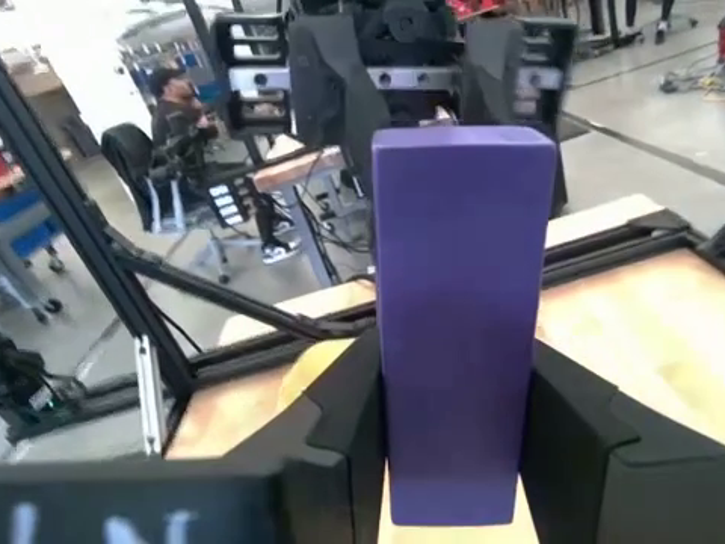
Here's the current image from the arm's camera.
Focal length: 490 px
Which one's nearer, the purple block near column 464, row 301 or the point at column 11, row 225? the purple block near column 464, row 301
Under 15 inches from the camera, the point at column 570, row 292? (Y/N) N
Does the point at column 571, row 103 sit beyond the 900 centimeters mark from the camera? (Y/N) N
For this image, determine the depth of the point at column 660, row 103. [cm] 357 centimeters
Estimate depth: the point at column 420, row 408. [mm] 82 millimeters
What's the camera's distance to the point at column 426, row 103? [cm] 27 centimeters
